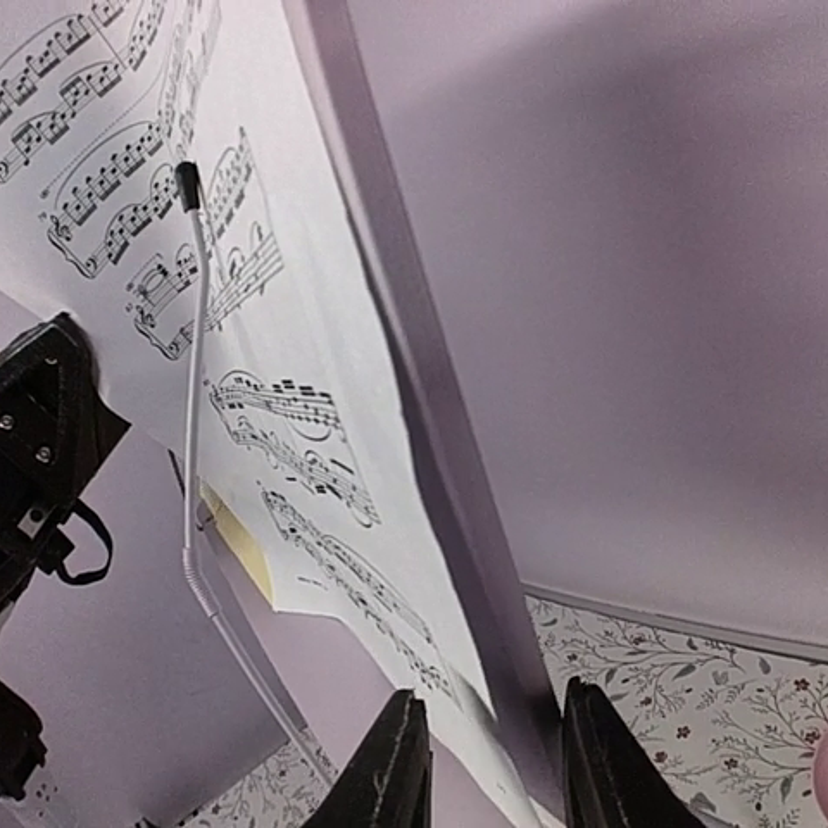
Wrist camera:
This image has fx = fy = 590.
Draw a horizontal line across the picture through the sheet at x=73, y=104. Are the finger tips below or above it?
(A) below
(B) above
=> A
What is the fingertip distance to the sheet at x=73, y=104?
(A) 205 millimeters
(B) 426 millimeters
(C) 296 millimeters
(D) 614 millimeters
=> A
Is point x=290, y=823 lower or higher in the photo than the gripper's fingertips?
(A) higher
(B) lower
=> B
